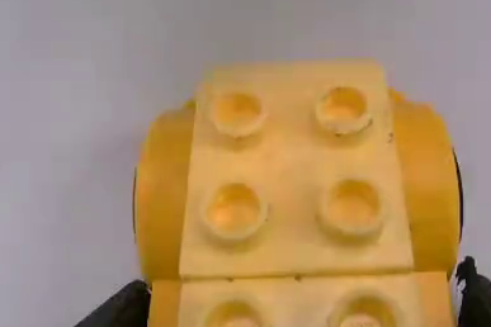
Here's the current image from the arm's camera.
1. the pale yellow block at 284,133 how wide
29 millimeters.
2. Please report the distance between the lens and the pale yellow block at 284,133.
70 millimeters.
